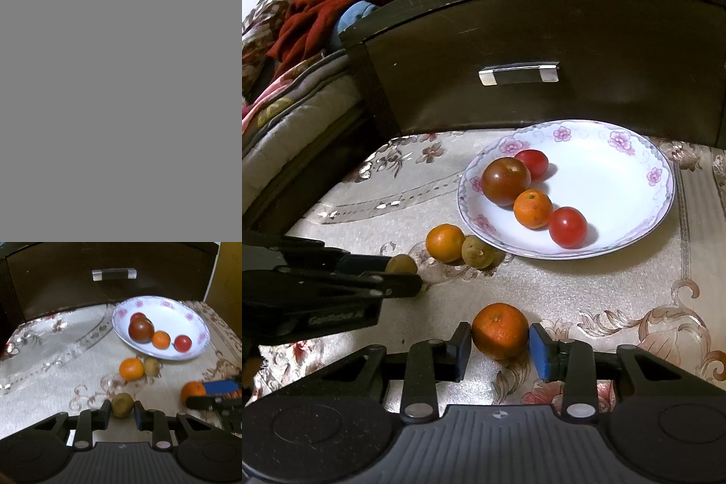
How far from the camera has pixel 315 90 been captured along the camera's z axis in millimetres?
323

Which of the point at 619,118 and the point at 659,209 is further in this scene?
the point at 619,118

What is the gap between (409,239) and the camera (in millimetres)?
260

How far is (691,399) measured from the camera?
0.046 metres

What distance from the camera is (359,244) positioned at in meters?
0.279

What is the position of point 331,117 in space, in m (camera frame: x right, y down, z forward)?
(-0.247, -0.203, 0.363)

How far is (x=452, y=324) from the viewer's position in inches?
7.46

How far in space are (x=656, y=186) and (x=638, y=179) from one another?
0.078 feet

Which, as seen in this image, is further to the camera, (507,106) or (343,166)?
(343,166)

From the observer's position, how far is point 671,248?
0.563 ft

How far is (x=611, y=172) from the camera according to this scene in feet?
0.749

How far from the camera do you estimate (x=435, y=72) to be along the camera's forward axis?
1.005 feet

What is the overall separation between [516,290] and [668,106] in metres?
0.243

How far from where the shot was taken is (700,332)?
0.414 ft

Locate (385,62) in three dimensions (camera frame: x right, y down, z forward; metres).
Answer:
(-0.144, -0.258, 0.317)

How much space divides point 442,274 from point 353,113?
0.364 metres

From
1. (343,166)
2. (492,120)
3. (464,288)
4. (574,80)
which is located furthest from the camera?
(343,166)

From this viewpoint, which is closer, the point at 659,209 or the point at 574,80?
the point at 659,209

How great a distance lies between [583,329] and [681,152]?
0.722ft

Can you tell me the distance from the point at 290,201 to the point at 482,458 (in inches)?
16.32

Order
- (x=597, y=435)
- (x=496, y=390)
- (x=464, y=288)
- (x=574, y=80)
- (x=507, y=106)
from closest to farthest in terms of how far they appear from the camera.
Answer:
(x=597, y=435)
(x=496, y=390)
(x=464, y=288)
(x=574, y=80)
(x=507, y=106)

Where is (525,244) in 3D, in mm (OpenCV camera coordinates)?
(31, 2, 201)

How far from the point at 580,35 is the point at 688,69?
0.364ft
